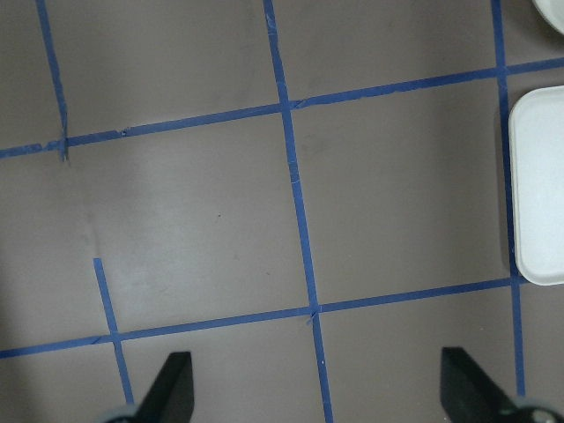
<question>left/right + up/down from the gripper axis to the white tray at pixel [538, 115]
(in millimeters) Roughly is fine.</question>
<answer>268 millimetres to the right, then 138 millimetres up</answer>
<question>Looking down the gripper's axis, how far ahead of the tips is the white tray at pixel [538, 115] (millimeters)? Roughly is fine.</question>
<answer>301 millimetres</answer>
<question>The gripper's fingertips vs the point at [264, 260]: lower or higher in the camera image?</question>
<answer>lower</answer>
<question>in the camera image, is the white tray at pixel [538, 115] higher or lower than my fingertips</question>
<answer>higher</answer>
